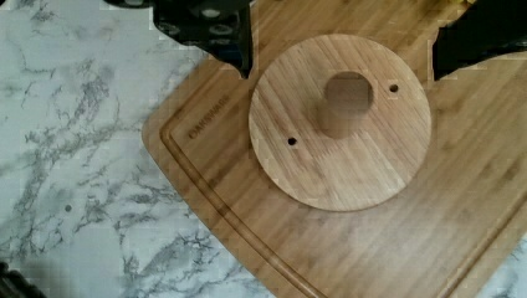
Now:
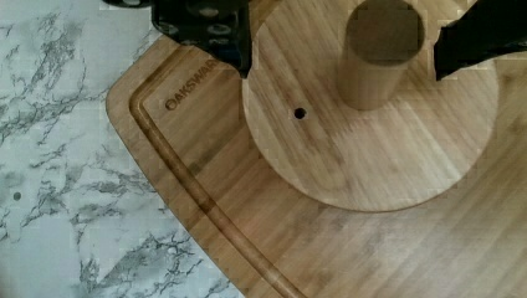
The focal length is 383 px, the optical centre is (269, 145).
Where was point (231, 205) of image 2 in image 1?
[242, 210]
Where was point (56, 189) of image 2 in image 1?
[100, 201]
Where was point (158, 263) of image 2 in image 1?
[186, 256]
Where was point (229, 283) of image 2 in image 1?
[241, 268]
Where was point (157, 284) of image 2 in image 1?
[185, 272]
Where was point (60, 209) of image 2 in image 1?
[104, 217]
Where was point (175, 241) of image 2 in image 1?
[198, 238]
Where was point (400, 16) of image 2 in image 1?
[358, 86]
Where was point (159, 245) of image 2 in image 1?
[186, 242]
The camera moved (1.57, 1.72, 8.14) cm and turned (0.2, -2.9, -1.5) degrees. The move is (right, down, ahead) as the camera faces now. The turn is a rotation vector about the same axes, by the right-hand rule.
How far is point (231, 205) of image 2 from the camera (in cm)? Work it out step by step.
In image 1: (242, 210)
Lens distortion: small
Without the rotation = (242, 210) rotated by (-0.2, 2.9, 1.5) degrees = (260, 211)
Disparity in x = 260 - 231 = 29 px
Pixels from centre = 260 - 269 = -9 px
Depth = (focal length * move right - pixels from centre * move ahead) / disparity = (383 * 1.57 - (-9) * 8.14) / 29 = (601.31 - (-73.26)) / 29 = 674.57 / 29 = 23.3 cm
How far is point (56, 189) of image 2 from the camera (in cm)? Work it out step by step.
In image 1: (100, 201)
Lens distortion: small
Without the rotation = (100, 201) rotated by (-0.2, 2.9, 1.5) degrees = (121, 197)
Disparity in x = 121 - 56 = 65 px
Pixels from centre = 121 - 269 = -148 px
Depth = (focal length * move right - pixels from centre * move ahead) / disparity = (383 * 1.57 - (-148) * 8.14) / 65 = (601.31 - (-1204.72)) / 65 = 1806.03 / 65 = 27.8 cm
